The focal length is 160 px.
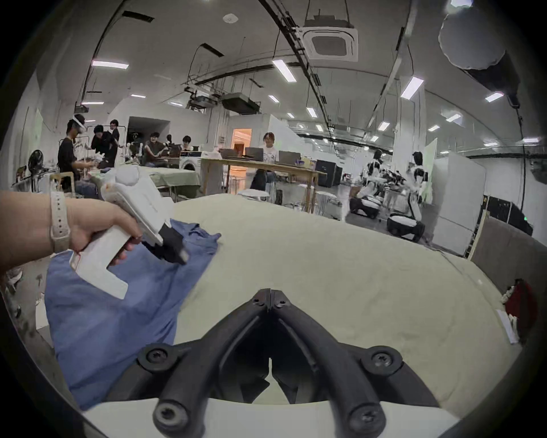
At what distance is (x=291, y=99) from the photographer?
268.76 inches

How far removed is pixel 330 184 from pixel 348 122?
369.7 centimetres

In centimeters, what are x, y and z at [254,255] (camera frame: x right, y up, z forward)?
(-5.5, -10.5, 46.0)

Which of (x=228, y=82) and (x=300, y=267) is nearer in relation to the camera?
(x=300, y=267)

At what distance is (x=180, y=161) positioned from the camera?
237.2cm

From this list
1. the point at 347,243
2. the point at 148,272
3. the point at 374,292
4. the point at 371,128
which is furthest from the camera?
the point at 371,128

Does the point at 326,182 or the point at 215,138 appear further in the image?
the point at 326,182

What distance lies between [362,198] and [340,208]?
59.9 cm

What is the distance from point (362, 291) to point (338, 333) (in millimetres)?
162

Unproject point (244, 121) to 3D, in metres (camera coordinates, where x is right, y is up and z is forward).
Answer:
(-1.375, 4.506, 6.581)

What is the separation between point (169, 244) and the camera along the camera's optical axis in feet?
0.894

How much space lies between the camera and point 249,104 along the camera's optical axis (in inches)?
221.31

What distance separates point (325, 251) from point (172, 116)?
7.526m

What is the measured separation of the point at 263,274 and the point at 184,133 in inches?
297.80

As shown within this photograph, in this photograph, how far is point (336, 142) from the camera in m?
7.484

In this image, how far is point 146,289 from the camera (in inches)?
9.72

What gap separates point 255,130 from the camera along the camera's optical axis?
254.95 inches

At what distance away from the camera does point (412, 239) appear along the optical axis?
6.856 feet

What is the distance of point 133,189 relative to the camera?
19.7 centimetres

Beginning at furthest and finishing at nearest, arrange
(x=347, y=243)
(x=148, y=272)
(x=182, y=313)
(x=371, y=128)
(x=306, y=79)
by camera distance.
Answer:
(x=371, y=128) > (x=306, y=79) > (x=347, y=243) > (x=148, y=272) > (x=182, y=313)

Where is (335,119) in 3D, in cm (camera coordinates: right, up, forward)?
(336.0, 539.8, 735.7)

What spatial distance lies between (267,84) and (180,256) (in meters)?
8.795
